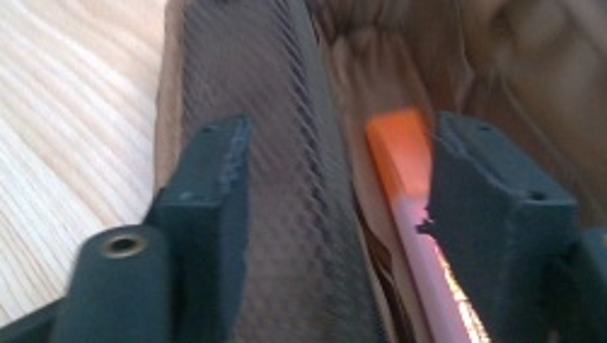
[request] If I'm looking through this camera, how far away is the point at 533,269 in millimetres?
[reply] 70 mm
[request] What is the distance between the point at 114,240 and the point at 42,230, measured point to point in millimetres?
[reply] 154 mm
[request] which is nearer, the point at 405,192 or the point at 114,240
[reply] the point at 114,240
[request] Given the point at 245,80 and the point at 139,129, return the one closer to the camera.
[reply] the point at 245,80
